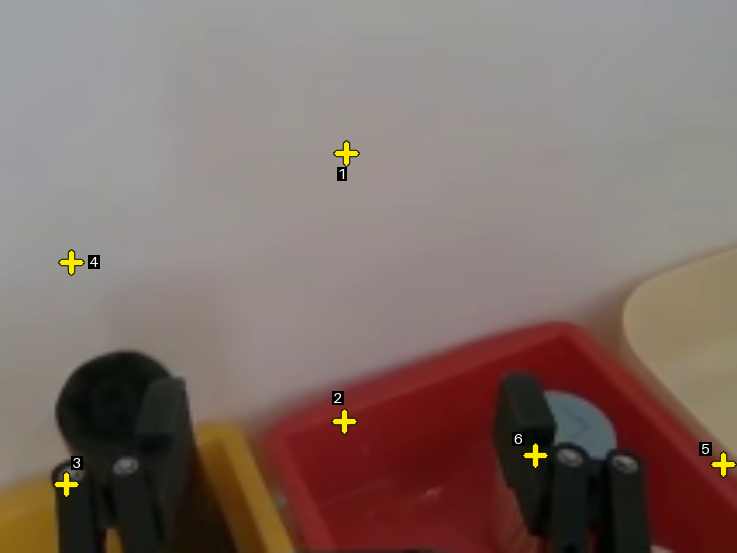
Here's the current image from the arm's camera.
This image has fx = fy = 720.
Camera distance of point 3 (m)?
roughly 0.118 m

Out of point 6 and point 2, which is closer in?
point 6

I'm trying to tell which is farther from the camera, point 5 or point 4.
point 5

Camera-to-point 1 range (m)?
roughly 0.288 m

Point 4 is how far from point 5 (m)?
roughly 0.290 m

